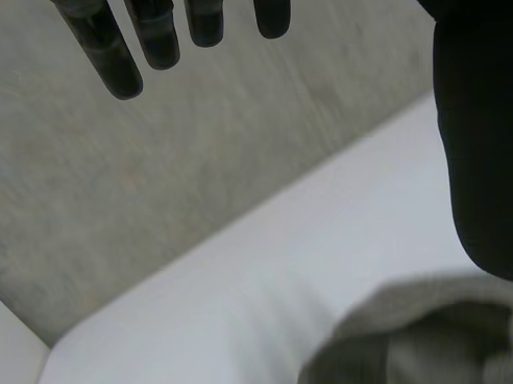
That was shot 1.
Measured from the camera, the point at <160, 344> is 20.9 inches away.
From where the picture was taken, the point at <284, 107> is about 26.7 inches away.
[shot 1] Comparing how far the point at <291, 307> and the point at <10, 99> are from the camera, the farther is the point at <10, 99>.
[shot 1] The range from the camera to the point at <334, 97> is 27.3 inches.
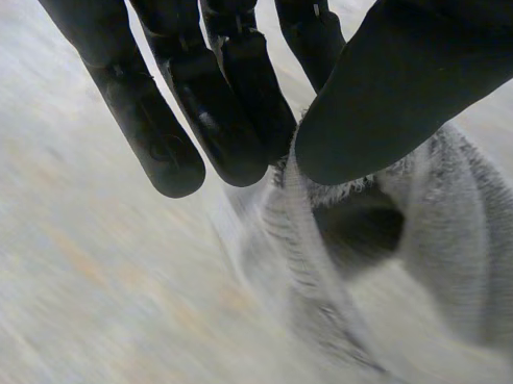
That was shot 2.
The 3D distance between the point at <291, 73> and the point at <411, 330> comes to 15.5 inches.
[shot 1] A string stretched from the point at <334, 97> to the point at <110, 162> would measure 14.9 inches.
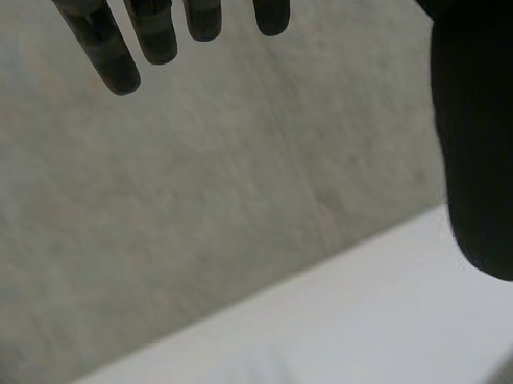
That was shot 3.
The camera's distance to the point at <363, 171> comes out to 28.6 inches.
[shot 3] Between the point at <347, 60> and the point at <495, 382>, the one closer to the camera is the point at <495, 382>.
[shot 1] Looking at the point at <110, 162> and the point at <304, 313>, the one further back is the point at <110, 162>.
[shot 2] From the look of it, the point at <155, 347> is 20.2 inches from the camera.
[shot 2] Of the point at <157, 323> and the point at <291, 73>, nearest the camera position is the point at <157, 323>.
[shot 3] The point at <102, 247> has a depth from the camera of 26.0 inches.
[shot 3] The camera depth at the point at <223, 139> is 26.5 inches.
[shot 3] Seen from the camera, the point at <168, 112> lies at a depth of 25.7 inches.
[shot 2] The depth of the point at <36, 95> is 25.2 inches.
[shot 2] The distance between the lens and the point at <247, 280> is 20.6 inches.
